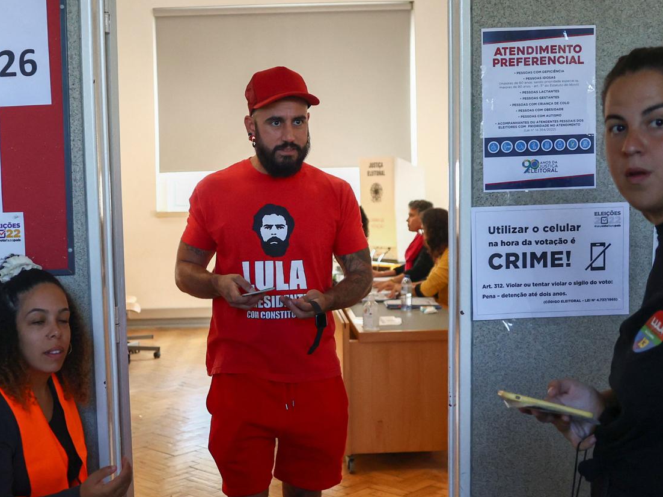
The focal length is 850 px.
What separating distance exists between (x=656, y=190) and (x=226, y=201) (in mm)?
1476

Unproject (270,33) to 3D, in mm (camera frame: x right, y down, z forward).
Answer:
(-617, -2153, 8574)

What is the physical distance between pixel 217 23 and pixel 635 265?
688cm

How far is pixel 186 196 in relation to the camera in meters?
8.65

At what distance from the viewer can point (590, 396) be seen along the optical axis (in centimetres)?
148

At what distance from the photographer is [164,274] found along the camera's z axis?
859 cm

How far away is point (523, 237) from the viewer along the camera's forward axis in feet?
7.61

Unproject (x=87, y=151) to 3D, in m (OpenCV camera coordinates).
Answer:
(-0.65, -0.26, 2.22)

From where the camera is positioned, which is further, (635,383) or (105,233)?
(105,233)

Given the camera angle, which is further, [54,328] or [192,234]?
[192,234]

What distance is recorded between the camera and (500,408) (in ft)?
7.69

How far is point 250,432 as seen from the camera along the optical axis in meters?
2.41

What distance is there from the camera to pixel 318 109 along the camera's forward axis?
8.59 m

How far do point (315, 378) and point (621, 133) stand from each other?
134 cm

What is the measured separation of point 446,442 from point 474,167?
252 centimetres

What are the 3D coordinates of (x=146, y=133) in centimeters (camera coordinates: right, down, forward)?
(-188, -117, 854)

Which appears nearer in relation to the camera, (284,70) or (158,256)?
(284,70)

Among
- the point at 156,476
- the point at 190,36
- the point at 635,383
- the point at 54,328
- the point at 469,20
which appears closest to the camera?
the point at 635,383

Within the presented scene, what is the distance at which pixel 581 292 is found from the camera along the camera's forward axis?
7.70ft

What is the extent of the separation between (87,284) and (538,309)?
1.22 metres

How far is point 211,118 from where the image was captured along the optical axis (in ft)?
28.2

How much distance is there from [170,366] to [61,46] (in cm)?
506

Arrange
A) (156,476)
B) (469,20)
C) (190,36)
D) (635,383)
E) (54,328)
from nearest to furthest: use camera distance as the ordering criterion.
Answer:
1. (635,383)
2. (54,328)
3. (469,20)
4. (156,476)
5. (190,36)
